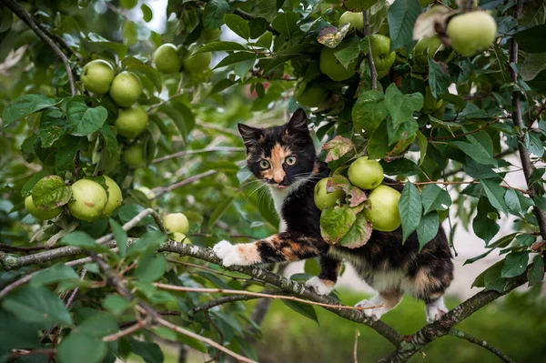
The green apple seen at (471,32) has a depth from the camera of 80 cm.
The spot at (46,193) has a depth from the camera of 109 cm.
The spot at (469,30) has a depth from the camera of 80 cm.
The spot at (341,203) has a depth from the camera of 104 cm.
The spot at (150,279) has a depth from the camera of 84 cm.
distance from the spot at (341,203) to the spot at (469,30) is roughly 32 cm
